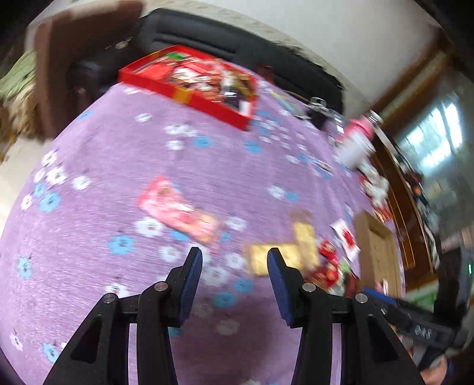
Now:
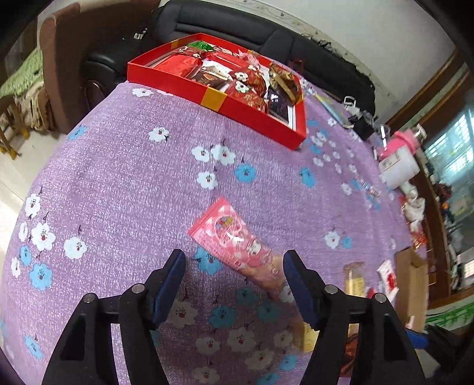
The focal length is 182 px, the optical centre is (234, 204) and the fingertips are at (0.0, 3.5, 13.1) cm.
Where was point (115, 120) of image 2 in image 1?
[112, 108]
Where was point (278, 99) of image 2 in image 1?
[236, 95]
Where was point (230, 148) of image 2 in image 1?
[193, 127]
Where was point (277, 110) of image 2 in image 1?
[234, 103]
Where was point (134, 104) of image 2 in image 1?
[125, 98]
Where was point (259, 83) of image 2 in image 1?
[220, 83]
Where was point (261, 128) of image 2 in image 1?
[218, 114]
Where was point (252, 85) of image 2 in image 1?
[213, 85]
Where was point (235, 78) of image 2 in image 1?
[200, 80]
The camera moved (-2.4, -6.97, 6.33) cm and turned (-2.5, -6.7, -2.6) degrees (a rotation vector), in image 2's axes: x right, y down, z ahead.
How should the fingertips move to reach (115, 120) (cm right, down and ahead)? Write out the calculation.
In image 1: (112, 108)
Lens distortion: too large to triangulate
Estimated depth: about 14.7 cm
Right of the camera: about -12.5 cm
Down from the camera: about -8.9 cm
From the fingertips = (right, down, depth) - fingertips = (-12.5, -8.9, 14.7) - (0.0, 3.5, 13.1) = (-12.5, -12.4, 1.6) cm
Between the fingers? no
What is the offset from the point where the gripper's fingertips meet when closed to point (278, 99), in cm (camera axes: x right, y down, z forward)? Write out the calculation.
In image 1: (236, 95)
Lens distortion: too large to triangulate
Estimated depth: about 25.5 cm
Right of the camera: about 7.2 cm
Down from the camera: about -17.0 cm
From the fingertips = (right, down, depth) - fingertips = (7.2, -17.0, 25.5) - (0.0, 3.5, 13.1) = (7.2, -20.5, 12.4) cm
Between the fingers? no
